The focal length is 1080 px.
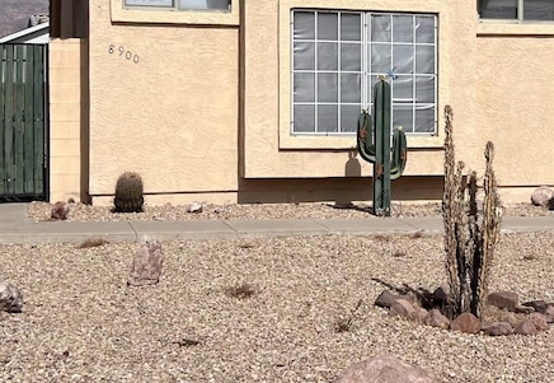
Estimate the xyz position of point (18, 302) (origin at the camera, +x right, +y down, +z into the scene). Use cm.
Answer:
(-172, 74, 759)

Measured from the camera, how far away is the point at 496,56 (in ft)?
44.4

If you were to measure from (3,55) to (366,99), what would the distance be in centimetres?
441

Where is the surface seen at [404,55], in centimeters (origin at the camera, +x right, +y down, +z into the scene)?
(155, -166, 1306)

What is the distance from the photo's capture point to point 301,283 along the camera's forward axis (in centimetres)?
849

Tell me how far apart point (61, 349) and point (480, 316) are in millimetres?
2707

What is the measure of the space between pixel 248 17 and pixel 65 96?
2477 millimetres

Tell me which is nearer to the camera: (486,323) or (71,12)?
(486,323)

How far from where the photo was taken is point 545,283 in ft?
28.3

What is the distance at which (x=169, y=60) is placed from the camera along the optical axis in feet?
42.2

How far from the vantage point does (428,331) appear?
275 inches

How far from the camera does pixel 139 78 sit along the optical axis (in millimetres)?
12831

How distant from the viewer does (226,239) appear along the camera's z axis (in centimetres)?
1053

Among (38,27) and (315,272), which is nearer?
(315,272)

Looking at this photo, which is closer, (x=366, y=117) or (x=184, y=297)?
(x=184, y=297)

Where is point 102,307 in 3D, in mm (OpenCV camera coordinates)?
(-1201, 800, 7780)

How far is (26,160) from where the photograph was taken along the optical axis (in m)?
13.6

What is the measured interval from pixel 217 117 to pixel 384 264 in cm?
435

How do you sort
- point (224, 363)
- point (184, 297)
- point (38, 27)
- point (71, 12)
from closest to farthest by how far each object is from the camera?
point (224, 363) → point (184, 297) → point (71, 12) → point (38, 27)

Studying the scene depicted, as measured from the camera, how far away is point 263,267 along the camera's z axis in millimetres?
9087

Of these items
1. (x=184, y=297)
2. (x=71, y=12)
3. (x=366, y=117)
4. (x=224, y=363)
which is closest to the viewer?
(x=224, y=363)

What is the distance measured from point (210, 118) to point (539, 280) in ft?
17.9

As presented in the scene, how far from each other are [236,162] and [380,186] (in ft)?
6.14
